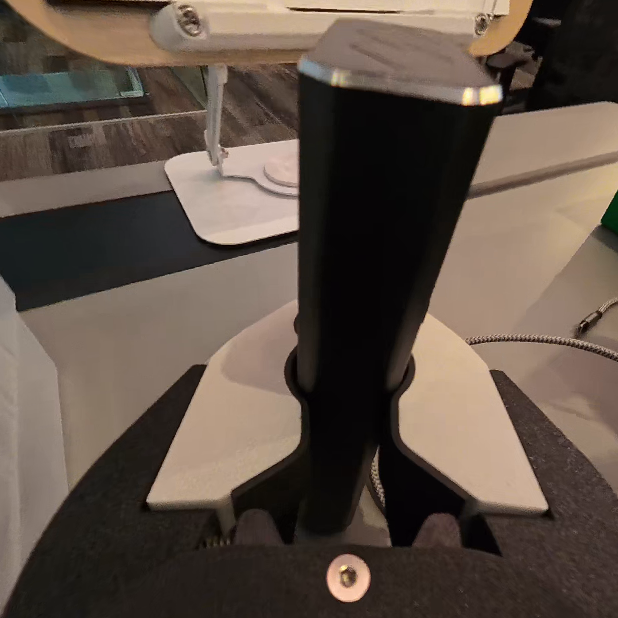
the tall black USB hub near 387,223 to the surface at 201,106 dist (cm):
292
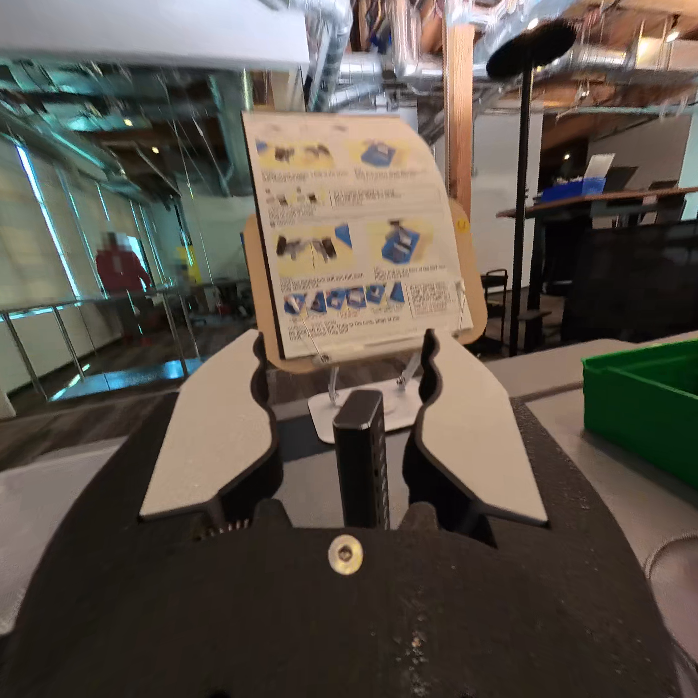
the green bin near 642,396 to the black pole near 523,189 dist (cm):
186
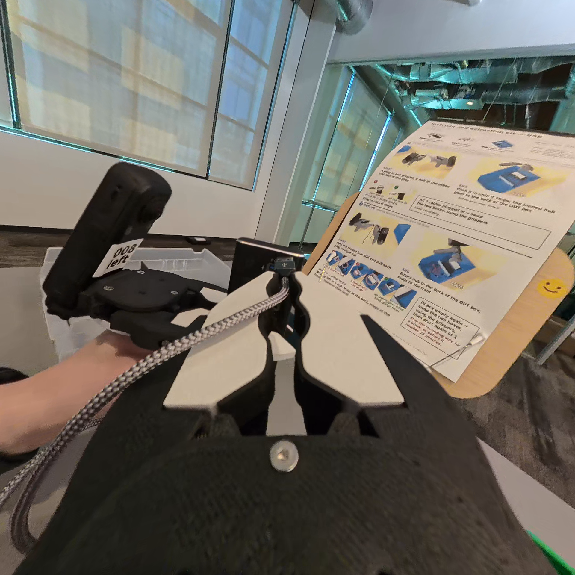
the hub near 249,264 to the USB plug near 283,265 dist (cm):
4
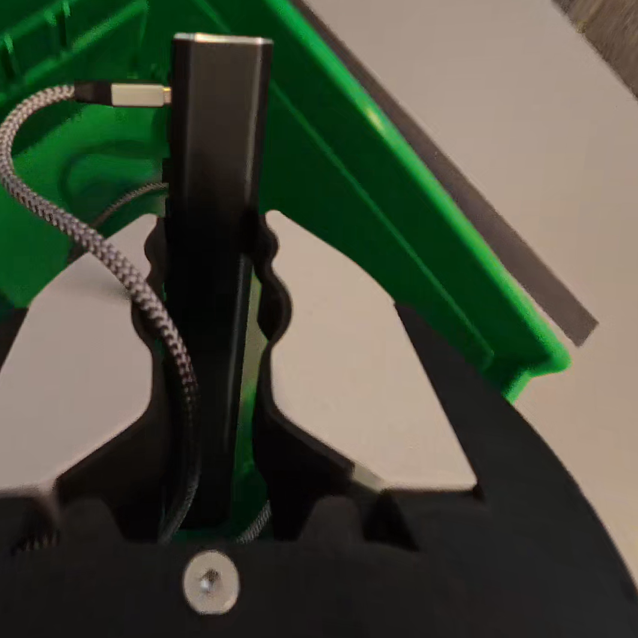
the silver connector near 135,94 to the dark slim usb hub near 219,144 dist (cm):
3
